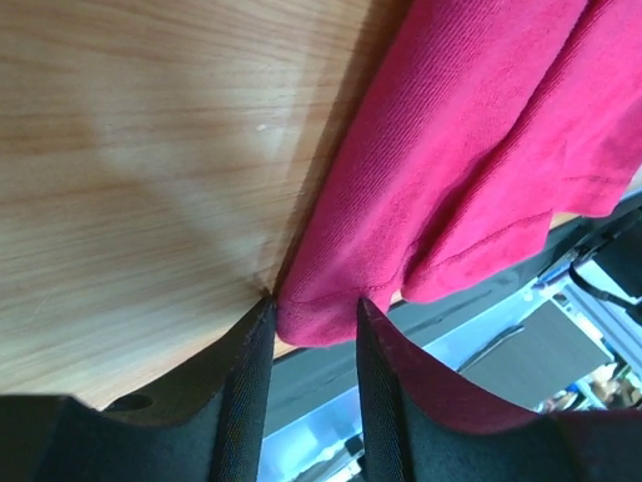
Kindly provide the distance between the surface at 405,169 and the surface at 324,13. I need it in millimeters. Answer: approx. 39mm
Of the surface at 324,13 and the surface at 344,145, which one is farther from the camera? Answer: the surface at 344,145
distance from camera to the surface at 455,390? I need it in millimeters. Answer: approx. 81mm
